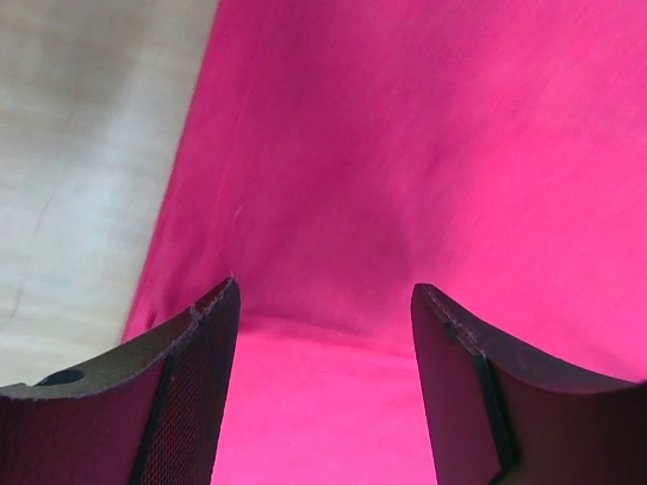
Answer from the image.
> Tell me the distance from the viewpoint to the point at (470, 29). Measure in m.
0.131 metres
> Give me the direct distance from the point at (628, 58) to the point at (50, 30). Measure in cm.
16.7 centimetres
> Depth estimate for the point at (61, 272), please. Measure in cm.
15.5 centimetres
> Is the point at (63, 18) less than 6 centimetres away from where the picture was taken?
No
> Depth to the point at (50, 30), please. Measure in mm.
125 millimetres
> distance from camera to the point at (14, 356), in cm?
16.7 centimetres
